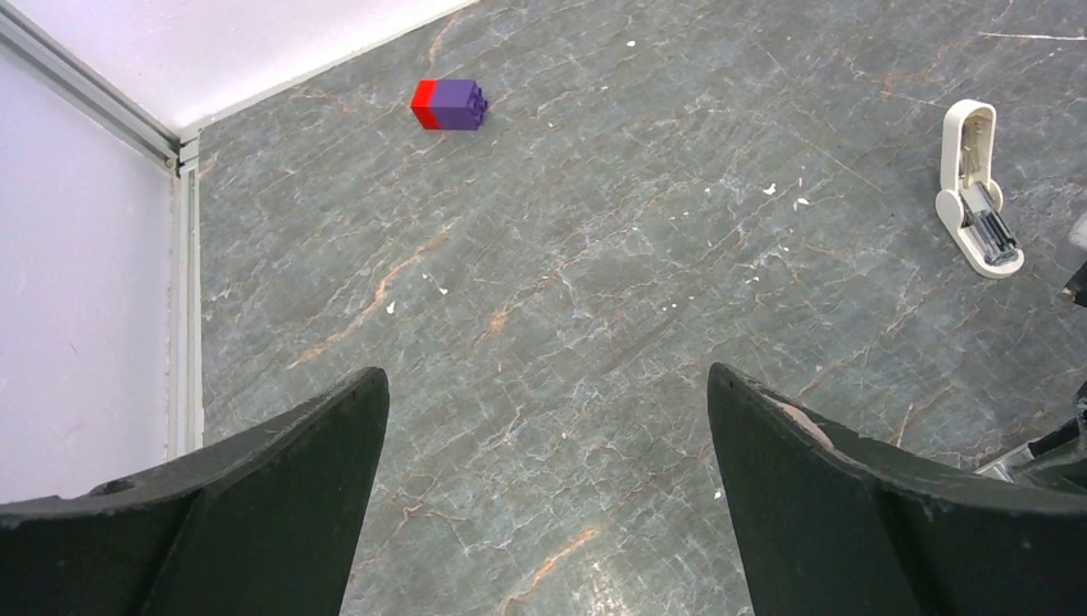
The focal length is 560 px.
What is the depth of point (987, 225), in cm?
35.5
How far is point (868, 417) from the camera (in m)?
0.341
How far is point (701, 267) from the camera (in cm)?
40.7
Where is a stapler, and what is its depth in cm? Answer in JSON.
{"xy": [972, 195], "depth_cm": 35.9}
